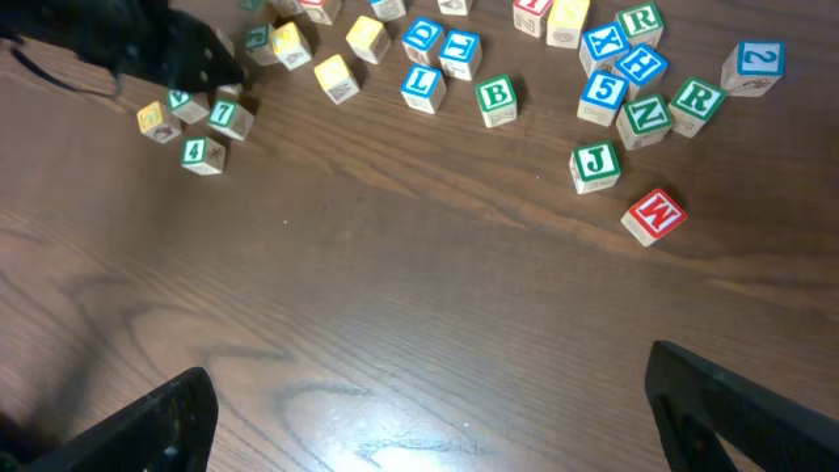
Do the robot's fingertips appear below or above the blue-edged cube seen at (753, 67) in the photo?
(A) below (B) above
(A) below
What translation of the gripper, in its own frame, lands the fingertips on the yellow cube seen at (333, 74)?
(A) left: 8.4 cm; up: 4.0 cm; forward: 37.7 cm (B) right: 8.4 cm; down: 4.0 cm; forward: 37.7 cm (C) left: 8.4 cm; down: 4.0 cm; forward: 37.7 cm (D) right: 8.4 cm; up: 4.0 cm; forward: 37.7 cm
(A) left: 8.4 cm; up: 4.0 cm; forward: 37.7 cm
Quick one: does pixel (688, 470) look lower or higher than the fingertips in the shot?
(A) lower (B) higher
(A) lower
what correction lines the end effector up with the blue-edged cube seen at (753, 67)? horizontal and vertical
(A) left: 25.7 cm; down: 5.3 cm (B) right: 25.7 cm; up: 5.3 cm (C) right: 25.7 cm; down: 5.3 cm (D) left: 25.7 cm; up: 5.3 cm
(B) right: 25.7 cm; up: 5.3 cm
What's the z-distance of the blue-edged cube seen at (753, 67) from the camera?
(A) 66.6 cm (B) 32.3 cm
(B) 32.3 cm
